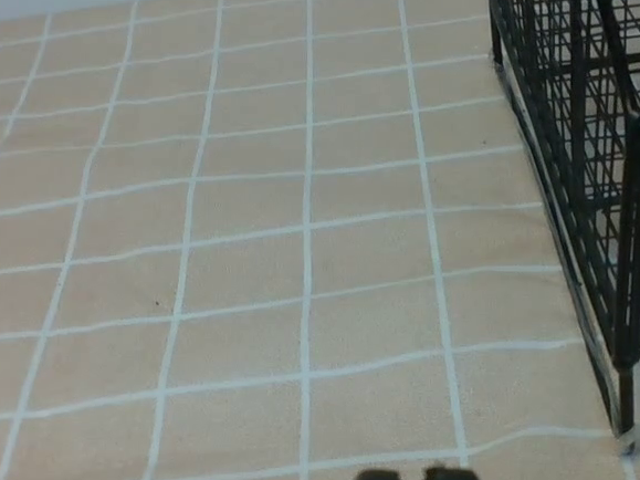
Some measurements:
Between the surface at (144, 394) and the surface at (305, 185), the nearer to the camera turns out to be the surface at (144, 394).
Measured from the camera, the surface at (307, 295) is thirty-six centimetres away.
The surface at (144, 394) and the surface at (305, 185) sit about twelve centimetres from each other.
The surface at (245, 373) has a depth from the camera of thirty-four centimetres.
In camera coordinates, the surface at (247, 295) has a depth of thirty-seven centimetres.
